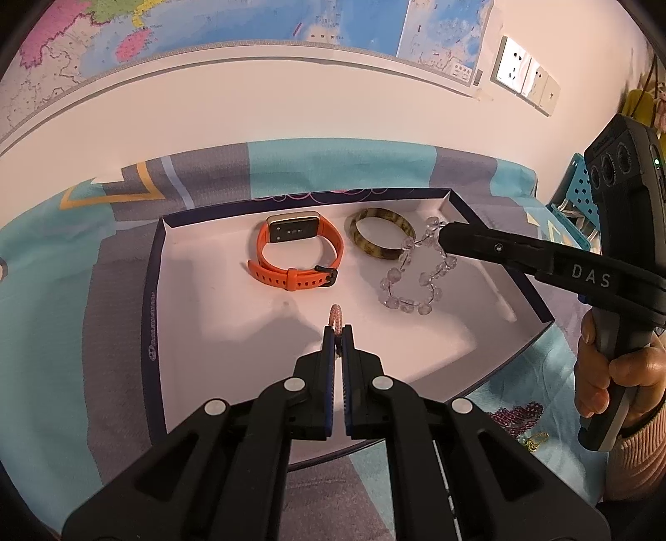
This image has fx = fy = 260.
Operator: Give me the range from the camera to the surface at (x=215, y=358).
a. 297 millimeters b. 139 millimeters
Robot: b
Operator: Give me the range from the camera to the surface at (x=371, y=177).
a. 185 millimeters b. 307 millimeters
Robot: b
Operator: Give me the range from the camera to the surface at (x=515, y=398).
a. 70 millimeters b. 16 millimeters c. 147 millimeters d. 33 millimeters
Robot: c
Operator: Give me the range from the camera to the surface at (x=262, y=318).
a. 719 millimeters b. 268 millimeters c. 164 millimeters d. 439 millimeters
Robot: c
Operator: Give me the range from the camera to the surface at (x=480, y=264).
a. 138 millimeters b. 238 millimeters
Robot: b
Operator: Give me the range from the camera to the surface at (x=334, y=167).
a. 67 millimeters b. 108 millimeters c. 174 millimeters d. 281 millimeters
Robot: d
